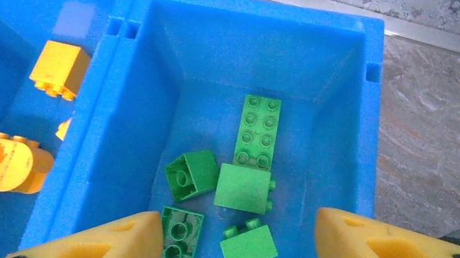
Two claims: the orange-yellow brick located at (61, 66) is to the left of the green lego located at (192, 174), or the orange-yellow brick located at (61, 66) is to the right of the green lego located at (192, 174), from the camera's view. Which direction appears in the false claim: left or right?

right

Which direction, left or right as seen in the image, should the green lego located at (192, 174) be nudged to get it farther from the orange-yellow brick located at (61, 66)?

right

